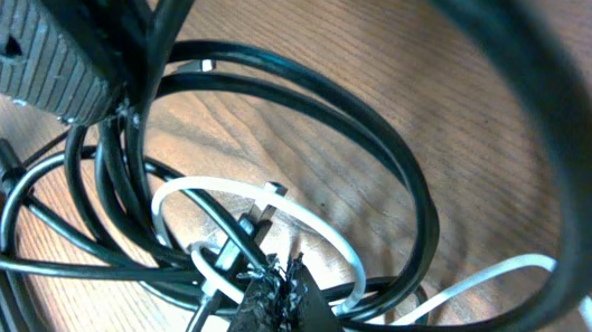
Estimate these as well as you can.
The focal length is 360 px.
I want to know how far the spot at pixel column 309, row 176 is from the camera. Maybe 7.8 in.
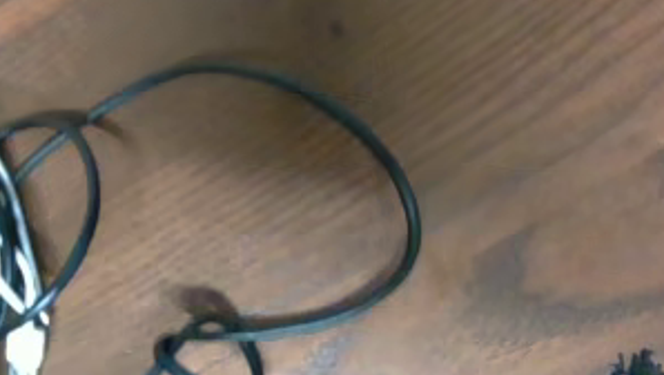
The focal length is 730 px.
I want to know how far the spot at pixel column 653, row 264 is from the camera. Maybe 10.6 in.
